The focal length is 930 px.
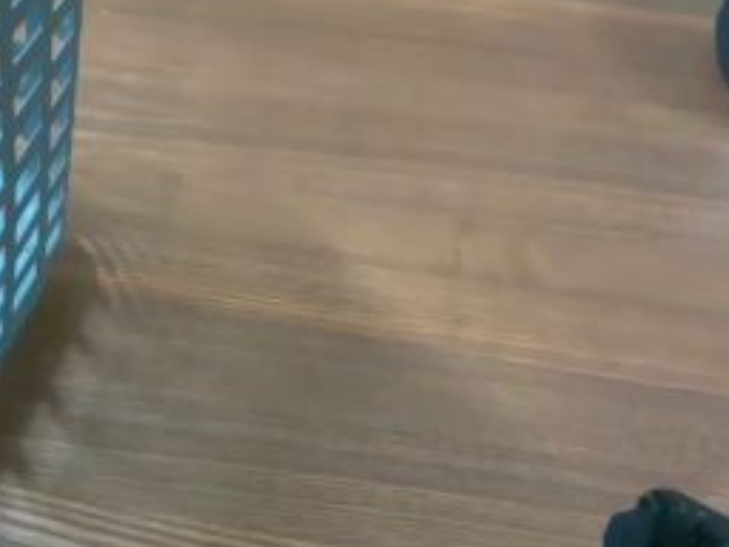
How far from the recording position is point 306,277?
50.4cm

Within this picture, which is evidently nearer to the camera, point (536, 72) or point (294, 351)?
point (294, 351)

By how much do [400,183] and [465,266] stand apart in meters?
0.07

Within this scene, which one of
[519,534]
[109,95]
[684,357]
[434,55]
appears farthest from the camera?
[434,55]

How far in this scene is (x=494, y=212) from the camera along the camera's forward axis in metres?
0.57

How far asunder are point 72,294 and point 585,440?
26.1 cm

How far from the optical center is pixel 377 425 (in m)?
0.45

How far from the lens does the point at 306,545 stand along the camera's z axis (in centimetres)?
39.9

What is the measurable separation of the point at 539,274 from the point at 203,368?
199 millimetres

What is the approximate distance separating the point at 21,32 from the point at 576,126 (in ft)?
1.38

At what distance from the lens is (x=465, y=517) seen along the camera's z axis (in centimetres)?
42.3

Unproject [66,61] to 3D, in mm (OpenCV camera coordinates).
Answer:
(-120, -86, 355)

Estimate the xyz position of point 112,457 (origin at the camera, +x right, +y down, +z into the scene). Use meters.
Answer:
(-0.114, 0.083, 0.408)

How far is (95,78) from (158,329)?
224mm

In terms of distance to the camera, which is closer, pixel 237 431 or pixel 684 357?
pixel 237 431

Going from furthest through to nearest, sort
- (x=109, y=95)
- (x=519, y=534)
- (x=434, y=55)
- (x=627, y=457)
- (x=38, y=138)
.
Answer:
(x=434, y=55) → (x=109, y=95) → (x=627, y=457) → (x=519, y=534) → (x=38, y=138)

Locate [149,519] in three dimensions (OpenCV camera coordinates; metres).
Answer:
(-0.093, 0.105, 0.392)

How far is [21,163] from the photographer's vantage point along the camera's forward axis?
1.098 ft

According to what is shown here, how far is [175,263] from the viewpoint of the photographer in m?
0.50

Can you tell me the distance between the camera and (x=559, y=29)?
727 millimetres

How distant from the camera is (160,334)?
460mm

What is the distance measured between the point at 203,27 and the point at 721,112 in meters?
0.36

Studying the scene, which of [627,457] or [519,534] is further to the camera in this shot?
[627,457]
